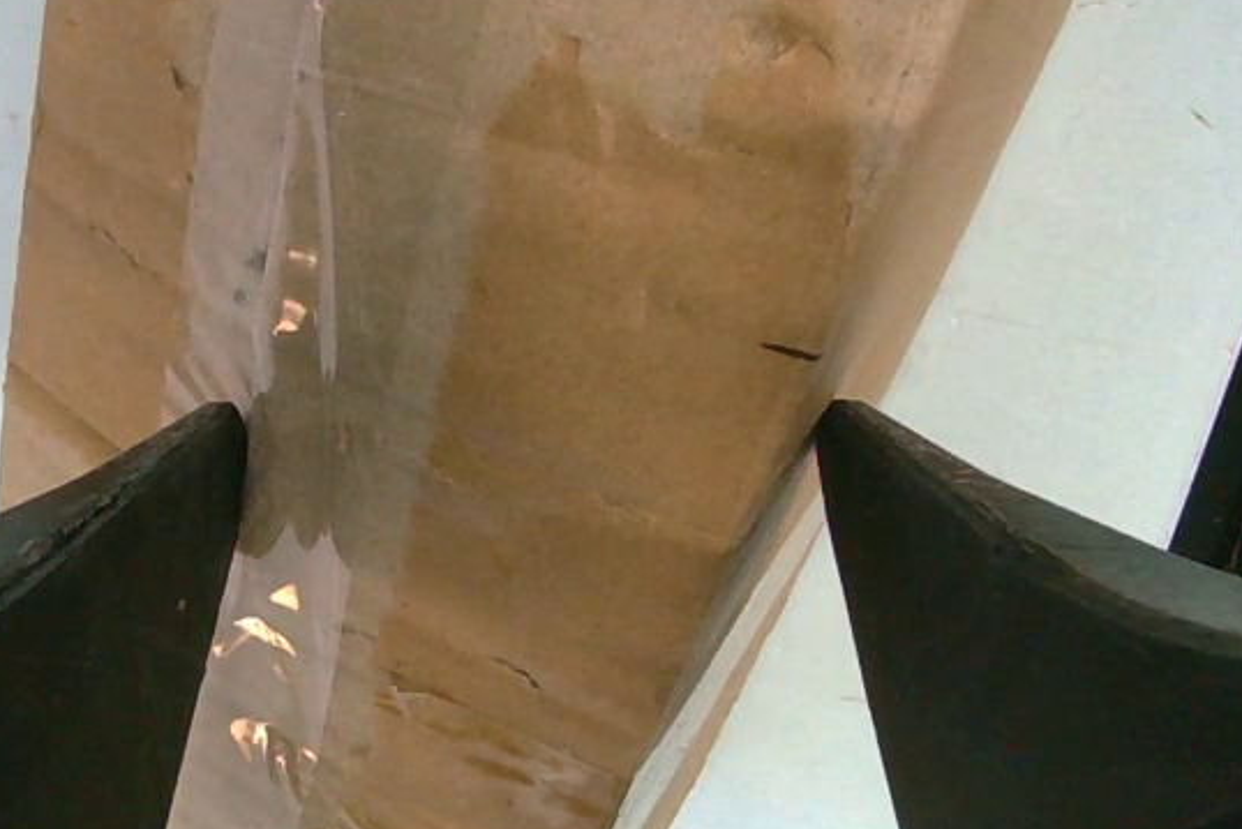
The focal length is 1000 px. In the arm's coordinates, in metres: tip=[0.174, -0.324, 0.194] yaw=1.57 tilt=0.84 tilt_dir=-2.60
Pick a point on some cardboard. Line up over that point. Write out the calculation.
Cardboard: pixel (548, 40)
Going straight down, the gripper lands at: (535, 420)
Offset right in the image ≈ 0.017 m
Offset up in the image ≈ 0.054 m
Image right, in the arm's axes = (cos(yaw), sin(yaw)) = (cos(1.57), sin(1.57)) = (0.001, 1.000)
Image up, in the arm's axes = (-sin(yaw), cos(yaw)) = (-1.000, 0.001)
Move = offset right × image right + offset up × image up = 0.017 × (0.001, 1.000) + 0.054 × (-1.000, 0.001) = (-0.054, 0.017) m
Goal = tip + move = (0.174, -0.324) + (-0.054, 0.017) = (0.120, -0.307) m
Length of the move = √((-0.054)² + 0.017²) = 0.057 m
Lined up before moving (within 0.02 m)? 0.057 ≥ 0.02, so no
